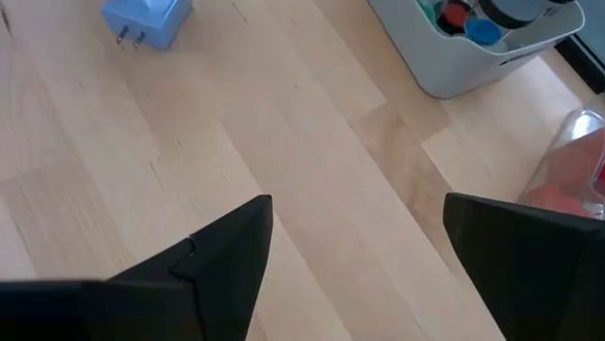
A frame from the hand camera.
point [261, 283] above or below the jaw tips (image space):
below
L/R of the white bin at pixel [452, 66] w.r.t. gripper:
right
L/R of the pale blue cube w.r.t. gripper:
left
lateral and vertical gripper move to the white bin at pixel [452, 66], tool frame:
right: 90 millimetres, up: 25 millimetres
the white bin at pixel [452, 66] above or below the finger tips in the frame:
above
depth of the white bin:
282 millimetres
